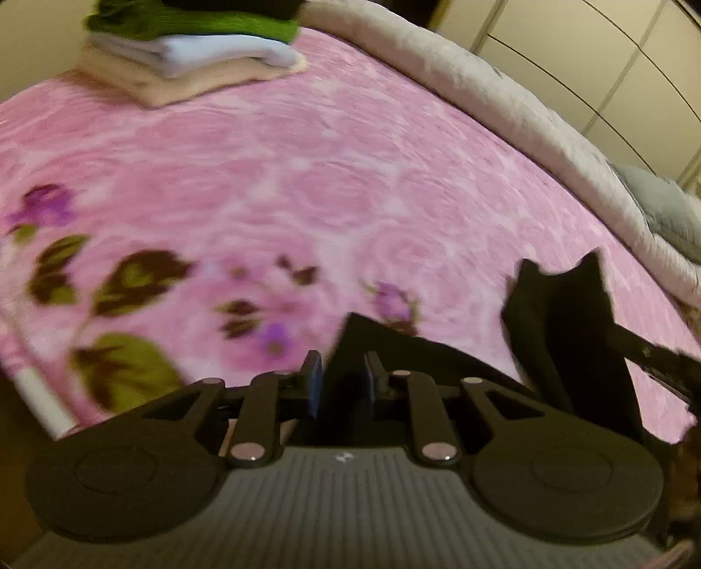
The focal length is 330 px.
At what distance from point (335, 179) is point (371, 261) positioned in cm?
10.5

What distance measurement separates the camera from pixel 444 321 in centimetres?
24.7

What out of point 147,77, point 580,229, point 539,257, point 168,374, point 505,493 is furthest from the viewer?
point 580,229

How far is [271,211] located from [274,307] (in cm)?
8.9

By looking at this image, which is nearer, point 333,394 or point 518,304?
point 333,394

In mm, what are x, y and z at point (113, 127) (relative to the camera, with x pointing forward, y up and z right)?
(241, 157, -237)

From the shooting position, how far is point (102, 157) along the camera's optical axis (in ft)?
0.703

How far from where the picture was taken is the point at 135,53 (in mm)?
244

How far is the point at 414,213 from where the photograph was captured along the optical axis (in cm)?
32.7

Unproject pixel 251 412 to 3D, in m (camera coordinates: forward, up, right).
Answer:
(0.076, -0.033, -0.024)

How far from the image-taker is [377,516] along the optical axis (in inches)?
1.73

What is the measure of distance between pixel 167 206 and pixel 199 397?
17.9cm

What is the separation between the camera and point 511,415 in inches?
2.97

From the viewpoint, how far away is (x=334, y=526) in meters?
0.042

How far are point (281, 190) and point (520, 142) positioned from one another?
63.3 centimetres

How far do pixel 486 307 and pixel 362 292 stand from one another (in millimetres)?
125

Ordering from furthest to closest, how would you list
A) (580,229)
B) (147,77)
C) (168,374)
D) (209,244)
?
(580,229) → (147,77) → (209,244) → (168,374)

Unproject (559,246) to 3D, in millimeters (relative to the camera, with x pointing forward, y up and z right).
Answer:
(432, 56, 329)

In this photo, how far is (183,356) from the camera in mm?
154

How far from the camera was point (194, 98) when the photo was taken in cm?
32.0

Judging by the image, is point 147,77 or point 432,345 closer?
point 432,345

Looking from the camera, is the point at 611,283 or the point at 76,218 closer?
the point at 76,218

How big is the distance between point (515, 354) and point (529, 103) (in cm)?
70.7
